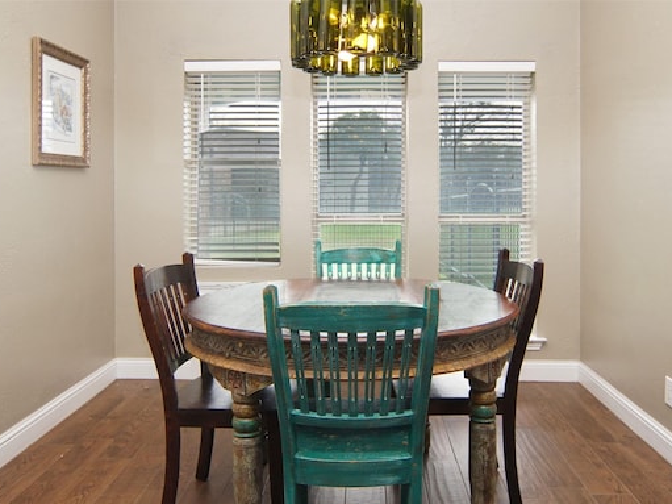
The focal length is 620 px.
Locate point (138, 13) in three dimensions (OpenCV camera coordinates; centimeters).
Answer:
(-130, -157, 408)

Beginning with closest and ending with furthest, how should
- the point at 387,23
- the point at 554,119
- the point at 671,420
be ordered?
the point at 387,23 → the point at 671,420 → the point at 554,119

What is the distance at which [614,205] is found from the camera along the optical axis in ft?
11.3

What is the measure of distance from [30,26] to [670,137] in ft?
10.1

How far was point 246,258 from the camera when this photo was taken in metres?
4.18

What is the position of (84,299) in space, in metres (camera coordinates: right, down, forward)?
(-1.50, 0.28, 3.71)

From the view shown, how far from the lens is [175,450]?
6.86 feet

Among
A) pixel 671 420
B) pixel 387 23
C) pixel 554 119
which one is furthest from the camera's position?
pixel 554 119

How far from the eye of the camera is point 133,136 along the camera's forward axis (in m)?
4.11

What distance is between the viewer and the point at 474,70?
161 inches

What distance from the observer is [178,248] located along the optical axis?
413 cm

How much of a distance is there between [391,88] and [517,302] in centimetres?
222

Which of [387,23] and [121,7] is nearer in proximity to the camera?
[387,23]

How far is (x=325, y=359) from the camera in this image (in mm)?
1809

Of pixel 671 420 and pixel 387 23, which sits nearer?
pixel 387 23

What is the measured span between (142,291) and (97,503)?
986 mm

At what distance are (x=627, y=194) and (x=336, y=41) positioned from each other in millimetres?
1913

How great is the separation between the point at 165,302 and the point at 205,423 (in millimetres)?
458

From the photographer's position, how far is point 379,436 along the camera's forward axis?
1.64 m

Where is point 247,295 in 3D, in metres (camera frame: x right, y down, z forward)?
(-0.35, 0.17, 2.49)

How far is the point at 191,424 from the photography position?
208 cm

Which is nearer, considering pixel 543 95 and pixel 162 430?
pixel 162 430

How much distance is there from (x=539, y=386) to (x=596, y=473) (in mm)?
1324
